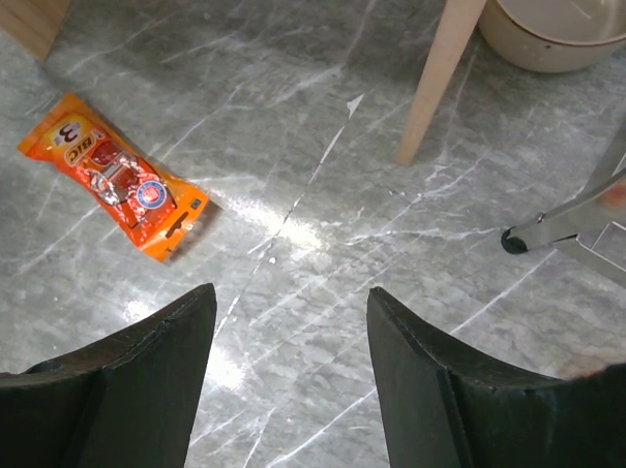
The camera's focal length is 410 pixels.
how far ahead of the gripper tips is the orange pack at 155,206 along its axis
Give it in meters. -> About 0.174 m along the axis.
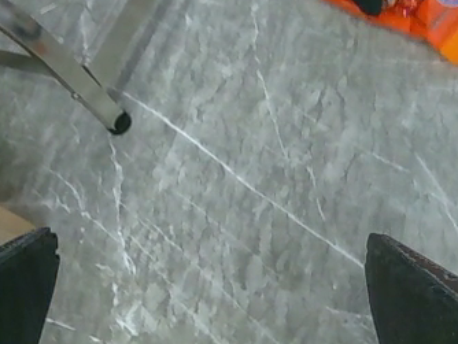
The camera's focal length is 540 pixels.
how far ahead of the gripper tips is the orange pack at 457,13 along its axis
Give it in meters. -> About 0.280 m along the axis.
